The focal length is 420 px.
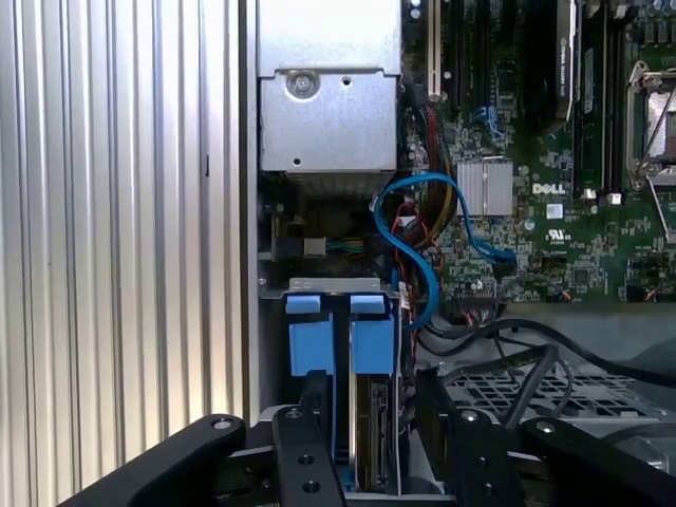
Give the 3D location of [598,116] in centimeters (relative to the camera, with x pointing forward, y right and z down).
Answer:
(31.0, 19.6, -10.7)

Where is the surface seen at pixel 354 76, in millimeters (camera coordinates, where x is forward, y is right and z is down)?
(191, 8, -84)

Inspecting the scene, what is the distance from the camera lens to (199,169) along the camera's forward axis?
0.35 meters

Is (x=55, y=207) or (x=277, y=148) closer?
(x=277, y=148)

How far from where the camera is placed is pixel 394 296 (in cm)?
20.9

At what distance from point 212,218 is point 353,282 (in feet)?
0.63

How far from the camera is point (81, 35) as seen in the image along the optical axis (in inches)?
13.68

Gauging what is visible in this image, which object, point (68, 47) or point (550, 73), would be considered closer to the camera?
point (550, 73)

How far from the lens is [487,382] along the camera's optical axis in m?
0.33

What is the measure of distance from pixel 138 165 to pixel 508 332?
0.34m

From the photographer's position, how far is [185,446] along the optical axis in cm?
9.6

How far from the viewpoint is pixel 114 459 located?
1.170 feet

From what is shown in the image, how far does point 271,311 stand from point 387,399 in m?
0.07

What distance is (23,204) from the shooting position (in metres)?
0.35

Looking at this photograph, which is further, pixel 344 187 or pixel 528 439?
pixel 344 187

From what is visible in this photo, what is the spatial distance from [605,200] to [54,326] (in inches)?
18.18

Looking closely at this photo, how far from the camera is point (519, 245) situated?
1.107 feet
